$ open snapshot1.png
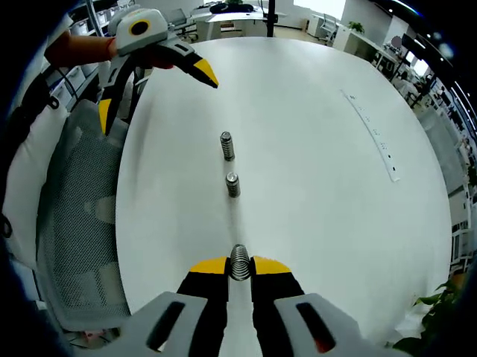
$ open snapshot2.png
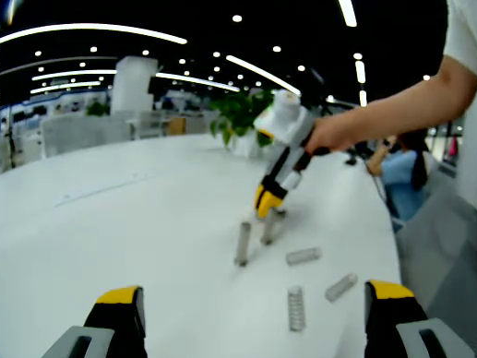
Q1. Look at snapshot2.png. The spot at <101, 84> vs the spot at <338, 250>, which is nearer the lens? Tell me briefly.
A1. Going with the spot at <338, 250>.

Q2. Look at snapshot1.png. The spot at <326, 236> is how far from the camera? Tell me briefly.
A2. Roughly 20.2 cm from the viewpoint.

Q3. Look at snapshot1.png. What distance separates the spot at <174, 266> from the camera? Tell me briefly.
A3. Close to 19.0 cm.

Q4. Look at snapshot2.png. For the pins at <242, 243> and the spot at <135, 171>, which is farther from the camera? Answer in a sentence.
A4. The spot at <135, 171> is deeper.

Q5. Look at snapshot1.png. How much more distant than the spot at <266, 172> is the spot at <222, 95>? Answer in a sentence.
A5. The spot at <222, 95> is farther by 6.5 cm.

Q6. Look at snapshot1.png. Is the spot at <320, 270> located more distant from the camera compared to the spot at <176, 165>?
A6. No

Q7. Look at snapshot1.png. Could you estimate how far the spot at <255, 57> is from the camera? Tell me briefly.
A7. Depth: 37.6 cm.

